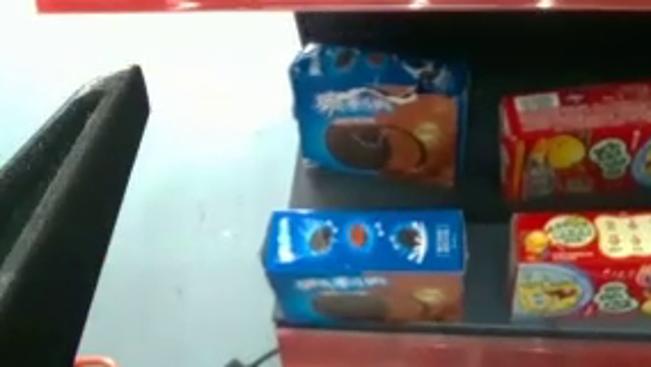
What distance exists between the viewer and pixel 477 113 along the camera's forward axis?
618 mm

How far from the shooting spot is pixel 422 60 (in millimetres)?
577

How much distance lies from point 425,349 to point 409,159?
0.152 metres

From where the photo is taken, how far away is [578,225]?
1.617 ft

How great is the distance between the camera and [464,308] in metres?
0.556

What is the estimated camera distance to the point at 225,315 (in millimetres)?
1191

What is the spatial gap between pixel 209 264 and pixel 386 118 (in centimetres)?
72.0

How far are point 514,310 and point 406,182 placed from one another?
14.6 cm

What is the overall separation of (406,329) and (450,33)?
0.786ft

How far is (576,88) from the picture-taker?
1.821ft

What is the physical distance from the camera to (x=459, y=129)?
22.73 inches

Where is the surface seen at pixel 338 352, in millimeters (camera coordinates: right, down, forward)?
(11, 126, 573)

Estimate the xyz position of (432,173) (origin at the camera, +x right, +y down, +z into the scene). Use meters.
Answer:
(0.089, -0.009, 0.615)

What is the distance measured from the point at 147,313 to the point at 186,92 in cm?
43.9

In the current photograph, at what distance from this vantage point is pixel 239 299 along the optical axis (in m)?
1.202

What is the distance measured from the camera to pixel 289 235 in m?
0.520

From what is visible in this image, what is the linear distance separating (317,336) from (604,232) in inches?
8.74

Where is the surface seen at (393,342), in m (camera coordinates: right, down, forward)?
(0.051, 0.117, 0.556)
